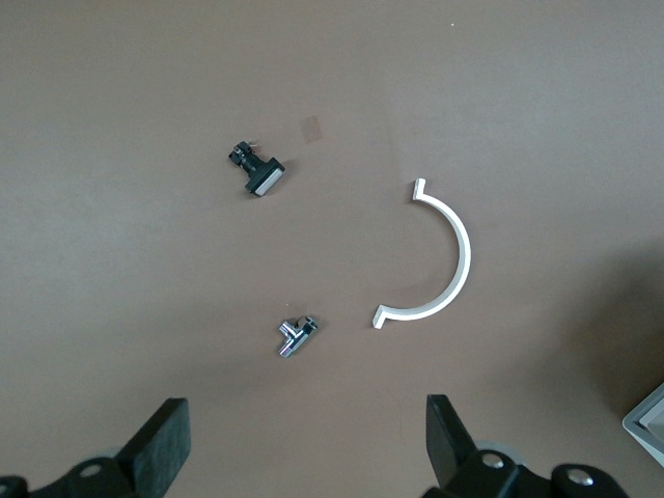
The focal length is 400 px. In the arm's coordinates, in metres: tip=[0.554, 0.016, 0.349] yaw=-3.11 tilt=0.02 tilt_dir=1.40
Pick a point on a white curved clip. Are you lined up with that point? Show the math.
White curved clip: at (395, 313)
Going straight down, the gripper lands at: (328, 272)
Gap right in the image ≈ 0.083 m
Gap up in the image ≈ -0.054 m
Image right, in the arm's axes = (cos(yaw), sin(yaw)) = (cos(-3.11), sin(-3.11)) = (-1.000, -0.032)
Image up, in the arm's axes = (-sin(yaw), cos(yaw)) = (0.032, -1.000)
Move = gap right · image right + gap up · image up = 0.083 · (-1.000, -0.032) + (-0.054) · (0.032, -1.000) = (-0.085, 0.051) m
Target = tip + move = (0.554, 0.016) + (-0.085, 0.051) = (0.469, 0.067) m
Length of the move = √((-0.085)² + 0.051²) = 0.099 m
Lined up (within 0.02 m)? 0.099 ≥ 0.02, so no
